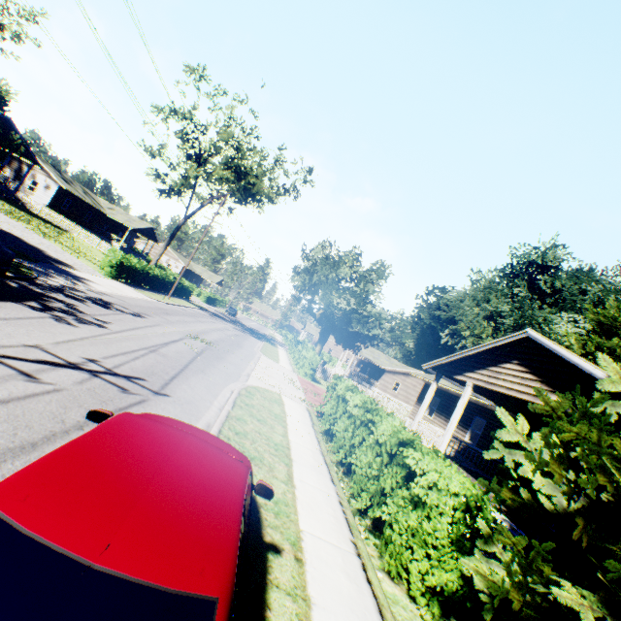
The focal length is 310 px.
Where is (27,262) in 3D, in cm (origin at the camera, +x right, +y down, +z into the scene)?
(-1317, -224, 1446)

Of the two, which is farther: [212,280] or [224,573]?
[212,280]

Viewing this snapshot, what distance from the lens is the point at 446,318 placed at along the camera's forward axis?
59344mm

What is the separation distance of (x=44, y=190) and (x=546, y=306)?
74025 millimetres

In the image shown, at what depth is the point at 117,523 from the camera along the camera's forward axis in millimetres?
1681

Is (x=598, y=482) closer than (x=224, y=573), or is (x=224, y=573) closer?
(x=224, y=573)

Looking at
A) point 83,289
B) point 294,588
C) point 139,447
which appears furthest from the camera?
point 83,289

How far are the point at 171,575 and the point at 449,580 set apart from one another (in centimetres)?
527

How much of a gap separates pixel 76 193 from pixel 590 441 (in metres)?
54.5

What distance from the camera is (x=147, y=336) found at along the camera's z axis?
12.7m

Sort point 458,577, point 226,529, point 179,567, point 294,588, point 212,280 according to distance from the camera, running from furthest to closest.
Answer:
point 212,280
point 458,577
point 294,588
point 226,529
point 179,567

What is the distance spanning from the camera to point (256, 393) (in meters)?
12.3

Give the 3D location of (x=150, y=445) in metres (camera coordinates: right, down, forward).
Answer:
(-1.27, 1.08, 2.47)

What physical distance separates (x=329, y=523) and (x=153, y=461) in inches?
189

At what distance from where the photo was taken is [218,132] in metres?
31.0

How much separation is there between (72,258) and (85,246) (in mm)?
13117

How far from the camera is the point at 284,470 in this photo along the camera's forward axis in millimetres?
7020

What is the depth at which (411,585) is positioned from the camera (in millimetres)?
4914

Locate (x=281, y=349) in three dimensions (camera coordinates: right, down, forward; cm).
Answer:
(-378, 519, 4100)

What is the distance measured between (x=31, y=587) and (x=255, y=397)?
34.9 feet

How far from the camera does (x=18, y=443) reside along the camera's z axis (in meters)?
4.07

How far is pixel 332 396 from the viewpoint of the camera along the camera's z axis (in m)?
14.0

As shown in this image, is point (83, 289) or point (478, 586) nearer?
point (478, 586)
